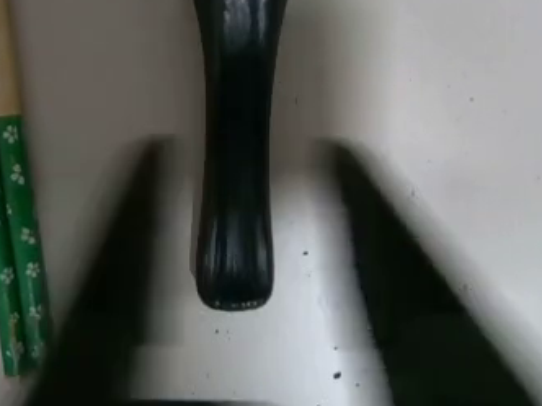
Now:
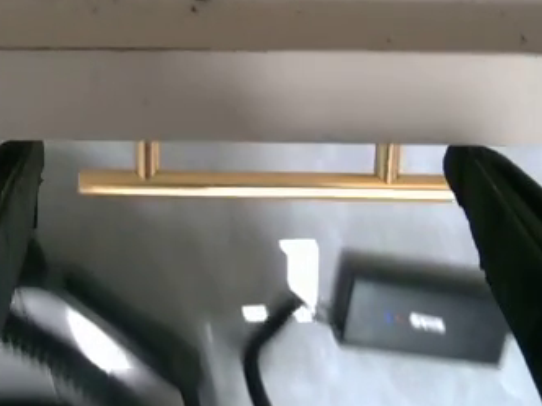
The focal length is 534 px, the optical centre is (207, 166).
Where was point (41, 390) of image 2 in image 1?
out of view
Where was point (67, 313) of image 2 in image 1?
out of view
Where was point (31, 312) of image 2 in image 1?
out of view
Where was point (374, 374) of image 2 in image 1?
out of view
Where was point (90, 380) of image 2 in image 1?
out of view
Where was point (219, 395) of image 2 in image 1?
out of view
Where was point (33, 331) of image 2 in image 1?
out of view
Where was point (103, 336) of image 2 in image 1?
out of view
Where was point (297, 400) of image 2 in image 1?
out of view
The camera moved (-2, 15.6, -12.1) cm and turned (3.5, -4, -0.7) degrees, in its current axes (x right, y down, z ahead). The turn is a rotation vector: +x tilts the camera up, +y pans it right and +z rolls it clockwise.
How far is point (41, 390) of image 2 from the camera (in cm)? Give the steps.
Same point in image 1: out of view, so can't triangulate
Estimated depth ≈ 45.1 cm
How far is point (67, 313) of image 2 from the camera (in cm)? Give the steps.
Same point in image 1: out of view, so can't triangulate
Estimated depth ≈ 45.4 cm
